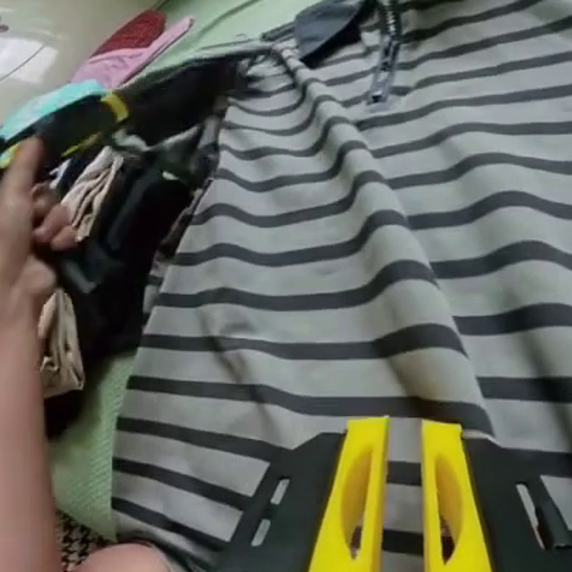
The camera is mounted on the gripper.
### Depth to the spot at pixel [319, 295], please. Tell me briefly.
26.6 centimeters.

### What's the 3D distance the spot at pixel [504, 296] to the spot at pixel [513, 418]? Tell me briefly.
About 6.8 centimeters.

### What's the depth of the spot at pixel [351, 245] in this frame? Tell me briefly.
It's about 26.8 centimeters away.

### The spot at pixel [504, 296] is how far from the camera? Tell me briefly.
It's about 19.1 centimeters away.

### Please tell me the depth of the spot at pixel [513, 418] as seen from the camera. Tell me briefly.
About 15.7 centimeters from the camera.

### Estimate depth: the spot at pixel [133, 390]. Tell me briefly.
About 33.5 centimeters from the camera.

